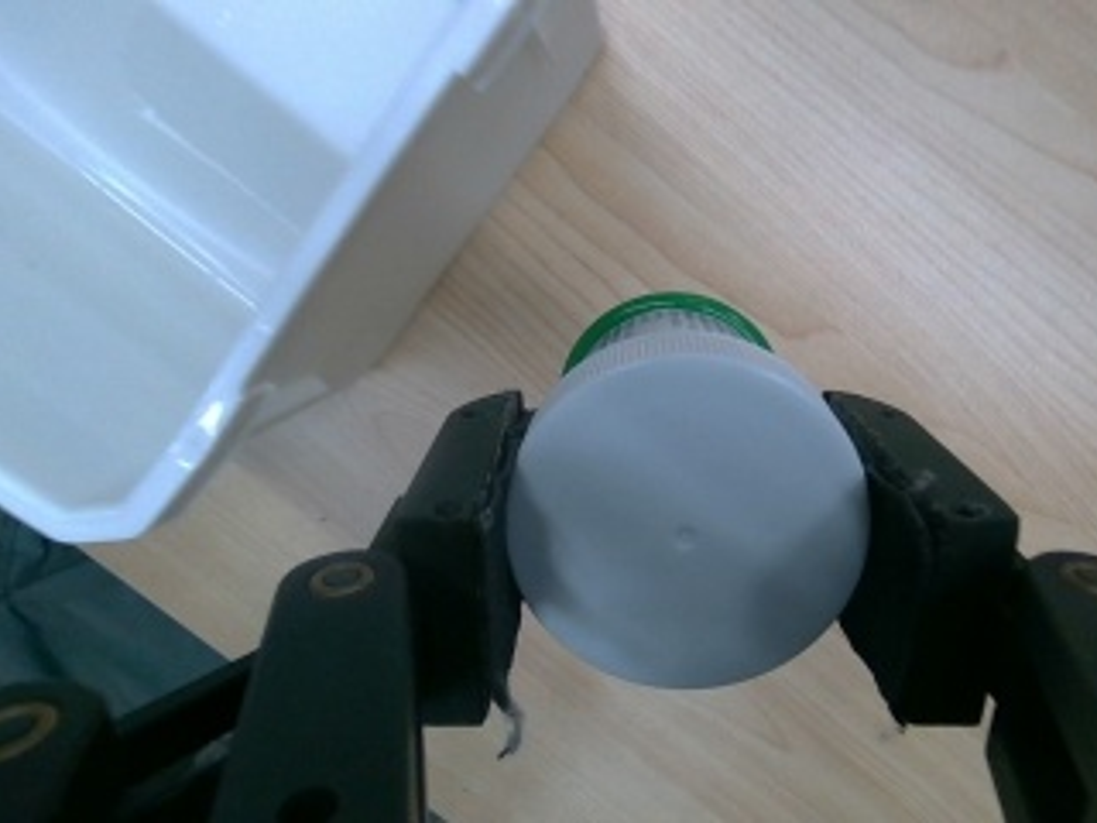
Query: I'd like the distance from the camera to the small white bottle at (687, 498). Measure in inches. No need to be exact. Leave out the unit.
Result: 3
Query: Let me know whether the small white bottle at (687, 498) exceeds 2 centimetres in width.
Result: Yes
